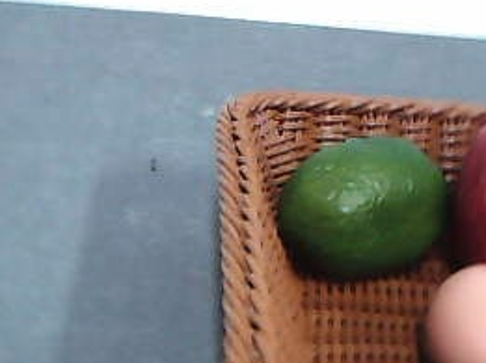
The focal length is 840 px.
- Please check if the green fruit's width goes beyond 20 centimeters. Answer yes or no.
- no
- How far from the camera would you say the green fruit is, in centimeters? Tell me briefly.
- Along the camera's viewing axis, the green fruit is 33.5 centimeters out.
